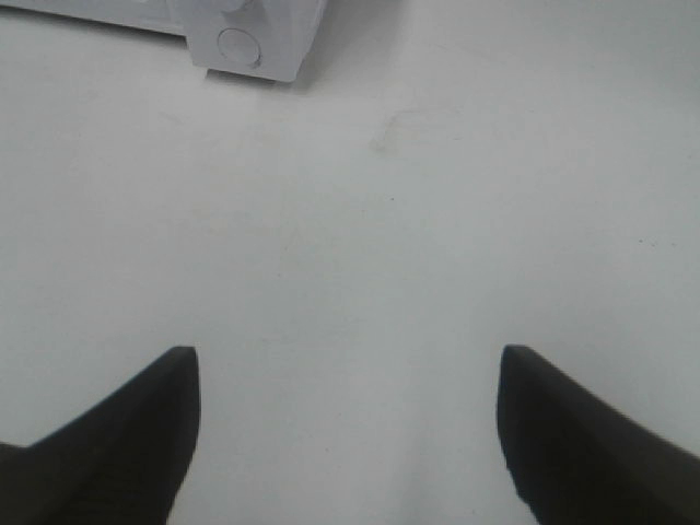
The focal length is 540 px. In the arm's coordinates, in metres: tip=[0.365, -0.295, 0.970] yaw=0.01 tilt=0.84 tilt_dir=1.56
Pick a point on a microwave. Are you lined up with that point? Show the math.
Microwave: at (260, 38)
Spot straight below the gripper: (329, 472)
Gap right in the image: about -0.059 m
Gap up in the image: about 0.318 m
Image right, in the arm's axes = (cos(yaw), sin(yaw)) = (cos(0.01), sin(0.01)) = (1.000, 0.010)
Image up, in the arm's axes = (-sin(yaw), cos(yaw)) = (-0.010, 1.000)
Move = gap right * image right + gap up * image up = -0.059 * (1.000, 0.010) + 0.318 * (-0.010, 1.000) = (-0.062, 0.317) m
Target = tip + move = (0.365, -0.295) + (-0.062, 0.317) = (0.303, 0.022) m
Distance to move = sqrt((-0.062)^2 + 0.317^2) = 0.323 m
Lined up (within 0.02 m)? 0.323 >= 0.02, so no
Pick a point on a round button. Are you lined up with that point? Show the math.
Round button: at (238, 46)
Spot straight below the gripper: (329, 472)
Gap right in the image: about -0.078 m
Gap up in the image: about 0.321 m
Image right, in the arm's axes = (cos(yaw), sin(yaw)) = (cos(0.01), sin(0.01)) = (1.000, 0.010)
Image up, in the arm's axes = (-sin(yaw), cos(yaw)) = (-0.010, 1.000)
Move = gap right * image right + gap up * image up = -0.078 * (1.000, 0.010) + 0.321 * (-0.010, 1.000) = (-0.081, 0.320) m
Target = tip + move = (0.365, -0.295) + (-0.081, 0.320) = (0.284, 0.025) m
Distance to move = sqrt((-0.081)^2 + 0.320^2) = 0.330 m
Lined up (within 0.02 m)? 0.330 >= 0.02, so no
